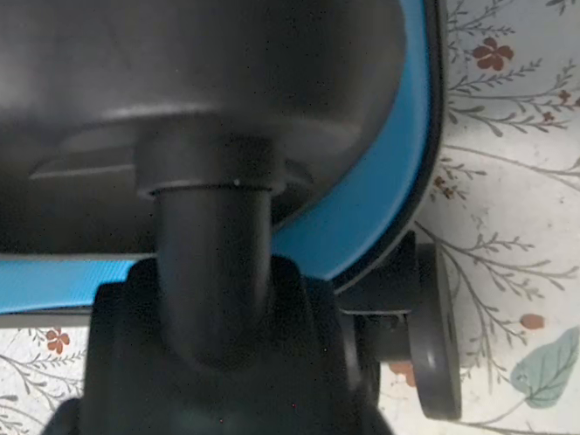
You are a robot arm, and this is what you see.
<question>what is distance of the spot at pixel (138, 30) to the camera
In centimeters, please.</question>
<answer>Roughly 6 cm from the viewpoint.</answer>
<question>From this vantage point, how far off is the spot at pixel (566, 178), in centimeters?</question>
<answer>Close to 25 cm.</answer>
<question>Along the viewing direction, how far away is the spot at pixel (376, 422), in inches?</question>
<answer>About 4 in.</answer>
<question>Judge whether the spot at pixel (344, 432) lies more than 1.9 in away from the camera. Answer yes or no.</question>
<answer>Yes.</answer>
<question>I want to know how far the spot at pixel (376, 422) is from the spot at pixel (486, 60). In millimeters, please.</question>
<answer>Around 204 mm, point to point.</answer>
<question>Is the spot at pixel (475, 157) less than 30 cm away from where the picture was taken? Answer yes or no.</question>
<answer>Yes.</answer>
